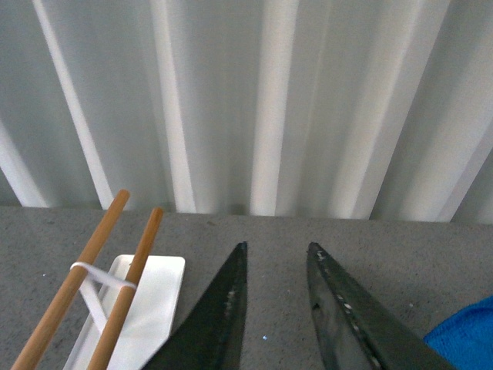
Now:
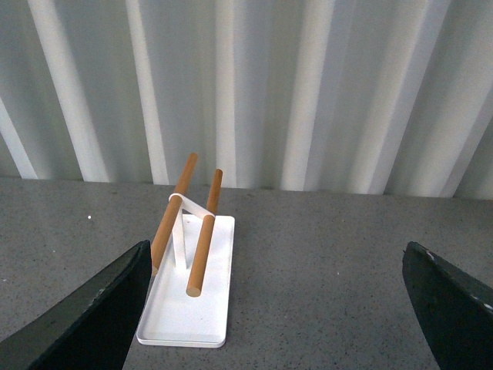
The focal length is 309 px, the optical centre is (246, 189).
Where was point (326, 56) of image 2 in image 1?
[294, 61]
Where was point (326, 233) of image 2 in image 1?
[295, 278]
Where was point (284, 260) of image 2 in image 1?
hidden
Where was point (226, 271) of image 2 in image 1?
[162, 340]
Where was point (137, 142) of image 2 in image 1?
[78, 161]
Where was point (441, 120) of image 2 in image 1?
[439, 135]
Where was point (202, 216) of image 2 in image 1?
[115, 288]
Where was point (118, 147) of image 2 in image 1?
[55, 167]
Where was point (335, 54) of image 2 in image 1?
[305, 57]
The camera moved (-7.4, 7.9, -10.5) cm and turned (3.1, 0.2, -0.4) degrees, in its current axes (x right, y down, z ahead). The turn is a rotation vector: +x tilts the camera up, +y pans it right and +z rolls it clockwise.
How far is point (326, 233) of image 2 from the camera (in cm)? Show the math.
Same point in image 1: (295, 278)
Lens distortion: small
Corrected for the turn = (295, 278) rotated by (-3.1, -0.2, 0.4) degrees = (294, 297)
Disparity in y = 297 - 233 = 64 px
Pixels from centre = 297 - 189 = 108 px
Depth = (focal length * move down - pixels from centre * move ahead) / disparity = (309 * 7.9 - 108 * (-10.5)) / 64 = (2441.1 - (-1134)) / 64 = 3575.1 / 64 = 55.9 cm
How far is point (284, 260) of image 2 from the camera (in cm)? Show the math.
Same point in image 1: hidden, so can't triangulate
Estimated depth ~ 49.7 cm
